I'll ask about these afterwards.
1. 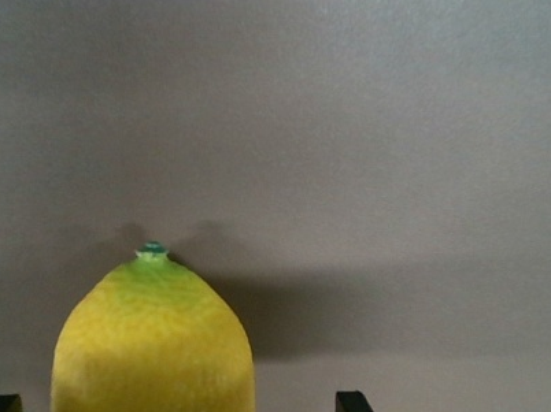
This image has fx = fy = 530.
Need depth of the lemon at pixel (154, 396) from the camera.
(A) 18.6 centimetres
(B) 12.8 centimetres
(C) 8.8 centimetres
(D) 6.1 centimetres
B

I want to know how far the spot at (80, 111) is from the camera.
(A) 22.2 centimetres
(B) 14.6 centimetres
B

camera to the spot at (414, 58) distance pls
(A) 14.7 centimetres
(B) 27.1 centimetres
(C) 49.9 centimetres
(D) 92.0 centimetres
A

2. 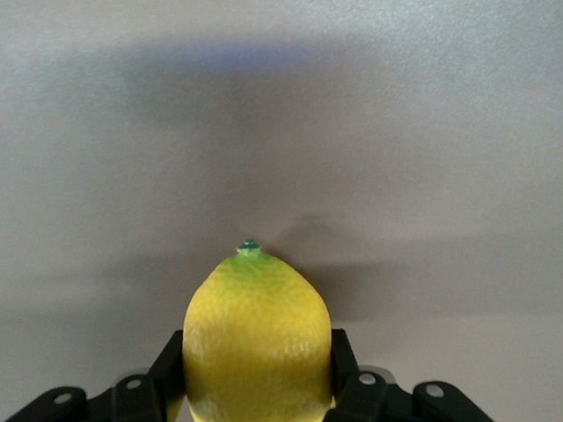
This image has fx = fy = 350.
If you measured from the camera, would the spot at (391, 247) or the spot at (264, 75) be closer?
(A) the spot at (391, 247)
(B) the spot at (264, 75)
B

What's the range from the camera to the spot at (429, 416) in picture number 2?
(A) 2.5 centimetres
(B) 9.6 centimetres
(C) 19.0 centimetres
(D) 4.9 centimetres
B

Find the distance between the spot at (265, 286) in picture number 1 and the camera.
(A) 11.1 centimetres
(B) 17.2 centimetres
B

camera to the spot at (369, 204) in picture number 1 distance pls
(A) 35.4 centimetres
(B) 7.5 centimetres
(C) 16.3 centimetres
C

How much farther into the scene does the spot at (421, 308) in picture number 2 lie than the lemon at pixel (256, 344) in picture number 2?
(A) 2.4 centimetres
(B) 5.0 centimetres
B

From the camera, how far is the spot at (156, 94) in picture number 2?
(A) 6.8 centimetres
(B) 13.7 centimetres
B

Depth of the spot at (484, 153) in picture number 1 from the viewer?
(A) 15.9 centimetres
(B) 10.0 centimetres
A

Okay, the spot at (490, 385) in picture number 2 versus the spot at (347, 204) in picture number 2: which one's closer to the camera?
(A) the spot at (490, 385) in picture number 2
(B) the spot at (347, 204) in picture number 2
B

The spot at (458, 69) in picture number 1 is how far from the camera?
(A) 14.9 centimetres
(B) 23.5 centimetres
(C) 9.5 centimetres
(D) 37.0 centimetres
A

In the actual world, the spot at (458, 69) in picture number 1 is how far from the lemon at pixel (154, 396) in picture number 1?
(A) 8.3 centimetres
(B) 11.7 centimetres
B

